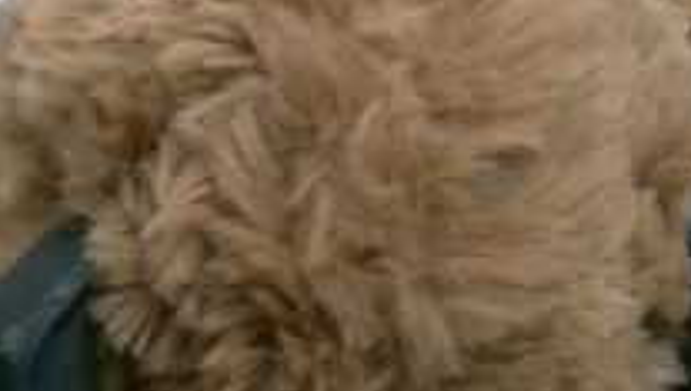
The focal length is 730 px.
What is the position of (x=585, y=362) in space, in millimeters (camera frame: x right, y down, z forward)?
(25, 18, 77)

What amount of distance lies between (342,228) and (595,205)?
0.03 meters

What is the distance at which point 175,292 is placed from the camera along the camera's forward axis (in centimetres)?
7.5

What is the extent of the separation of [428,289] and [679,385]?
0.04 meters

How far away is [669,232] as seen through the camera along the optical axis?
0.292ft

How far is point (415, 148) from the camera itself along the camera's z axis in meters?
0.07

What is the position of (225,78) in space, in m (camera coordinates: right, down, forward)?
(-0.013, -0.012, 0.077)

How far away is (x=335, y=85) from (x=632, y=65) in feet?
0.12

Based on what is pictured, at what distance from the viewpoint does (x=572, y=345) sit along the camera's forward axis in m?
0.08

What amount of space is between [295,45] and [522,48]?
2.5 cm

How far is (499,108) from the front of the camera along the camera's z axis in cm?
7.7

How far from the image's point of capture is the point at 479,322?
7.3 centimetres

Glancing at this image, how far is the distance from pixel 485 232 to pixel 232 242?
0.085 feet

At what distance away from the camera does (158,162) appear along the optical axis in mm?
78

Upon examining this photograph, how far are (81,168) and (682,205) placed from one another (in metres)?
0.07

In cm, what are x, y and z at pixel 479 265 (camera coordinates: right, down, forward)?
(1.3, 0.7, 7.4)

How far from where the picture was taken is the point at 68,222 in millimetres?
87

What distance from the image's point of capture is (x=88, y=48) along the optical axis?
0.260 ft
